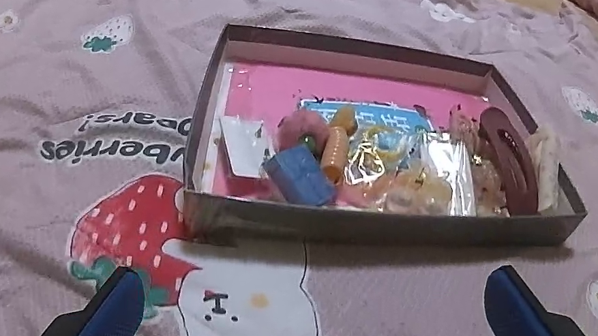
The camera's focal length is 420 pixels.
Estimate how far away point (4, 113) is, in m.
0.293
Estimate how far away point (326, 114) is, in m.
0.371
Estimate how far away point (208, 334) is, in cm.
20.5
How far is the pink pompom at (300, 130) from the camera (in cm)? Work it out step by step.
True size ≈ 3.7 cm
Edge pixels: (278, 127), (328, 134)
Size in the image = √((328 - 278)² + (134 - 127)²) = 50 px
Depth = focal length × true size / size in the image = 420 × 3.7 / 50 = 31.1 cm
